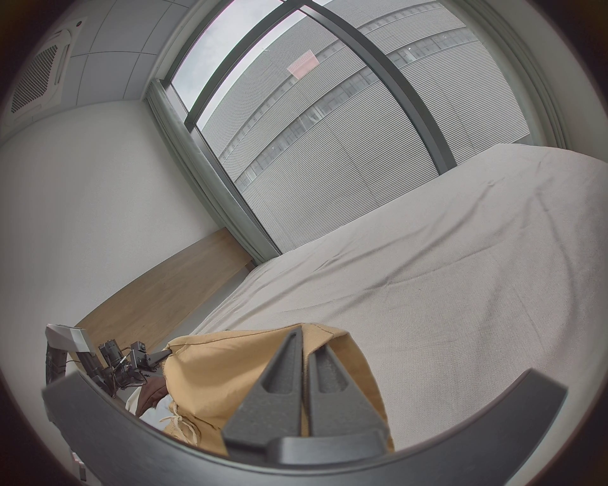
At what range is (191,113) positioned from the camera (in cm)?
113.0

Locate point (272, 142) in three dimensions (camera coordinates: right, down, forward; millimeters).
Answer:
(-230, -746, 1090)

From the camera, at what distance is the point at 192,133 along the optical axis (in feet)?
3.915

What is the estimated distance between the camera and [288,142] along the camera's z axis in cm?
104.7

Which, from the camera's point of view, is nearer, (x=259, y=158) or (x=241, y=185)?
(x=259, y=158)

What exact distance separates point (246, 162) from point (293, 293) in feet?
3.845

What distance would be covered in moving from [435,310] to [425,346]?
0.200ft

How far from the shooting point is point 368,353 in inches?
8.32

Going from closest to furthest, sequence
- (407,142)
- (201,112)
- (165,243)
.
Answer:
(407,142), (165,243), (201,112)

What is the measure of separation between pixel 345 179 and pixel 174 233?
133.2cm

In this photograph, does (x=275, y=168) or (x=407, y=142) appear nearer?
(x=407, y=142)

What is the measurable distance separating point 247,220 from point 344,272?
1.029m

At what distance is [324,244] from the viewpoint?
34.58 inches

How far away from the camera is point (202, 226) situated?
1.309 meters

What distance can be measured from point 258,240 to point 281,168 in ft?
1.961

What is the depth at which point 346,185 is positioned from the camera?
3.381 ft

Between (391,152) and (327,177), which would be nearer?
(391,152)

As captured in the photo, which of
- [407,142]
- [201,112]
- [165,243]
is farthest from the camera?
[201,112]

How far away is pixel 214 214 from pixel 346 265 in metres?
1.337

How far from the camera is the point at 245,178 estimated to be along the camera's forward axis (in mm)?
1294

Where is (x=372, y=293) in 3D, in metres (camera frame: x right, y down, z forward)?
(0.145, 0.106, 0.324)

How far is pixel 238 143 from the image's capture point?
118.6 cm

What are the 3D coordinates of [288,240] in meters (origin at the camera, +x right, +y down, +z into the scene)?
(-0.122, -0.026, 1.339)
